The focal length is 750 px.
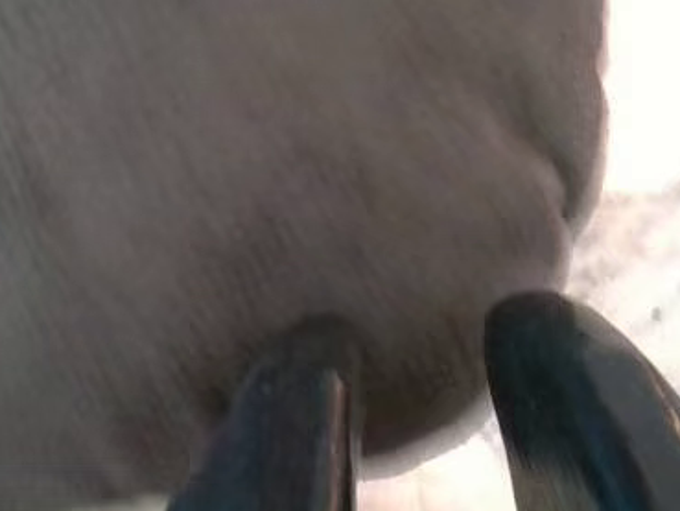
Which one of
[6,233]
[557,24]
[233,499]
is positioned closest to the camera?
[233,499]

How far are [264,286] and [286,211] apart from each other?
1.0 cm

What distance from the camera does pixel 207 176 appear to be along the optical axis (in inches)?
3.85

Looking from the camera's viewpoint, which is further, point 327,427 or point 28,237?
point 28,237

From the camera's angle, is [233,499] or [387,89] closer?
[233,499]

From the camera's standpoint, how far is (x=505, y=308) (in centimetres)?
9.0

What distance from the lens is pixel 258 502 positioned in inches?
2.35

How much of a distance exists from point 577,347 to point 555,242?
1.56 inches

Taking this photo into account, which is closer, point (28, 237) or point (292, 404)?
point (292, 404)

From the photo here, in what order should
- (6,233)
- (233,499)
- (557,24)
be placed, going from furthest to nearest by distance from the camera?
(557,24) → (6,233) → (233,499)

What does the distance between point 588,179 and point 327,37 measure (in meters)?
0.05

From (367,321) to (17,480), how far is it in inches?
2.14

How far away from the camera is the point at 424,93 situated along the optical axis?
106 mm

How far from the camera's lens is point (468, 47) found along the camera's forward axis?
0.11 m

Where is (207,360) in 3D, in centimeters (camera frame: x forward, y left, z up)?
(9.8, 1.8, -1.4)

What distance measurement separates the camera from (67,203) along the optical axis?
0.09 m

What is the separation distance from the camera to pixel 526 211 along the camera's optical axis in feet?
0.36

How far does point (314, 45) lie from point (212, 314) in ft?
0.13

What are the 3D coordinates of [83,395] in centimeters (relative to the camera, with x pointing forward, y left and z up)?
(9.8, 3.5, -1.9)

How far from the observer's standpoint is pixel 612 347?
7.7 cm

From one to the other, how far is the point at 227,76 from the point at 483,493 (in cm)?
61.5

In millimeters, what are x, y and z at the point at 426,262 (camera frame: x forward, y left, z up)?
(104, -12, -1)

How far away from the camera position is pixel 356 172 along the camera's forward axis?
102 mm
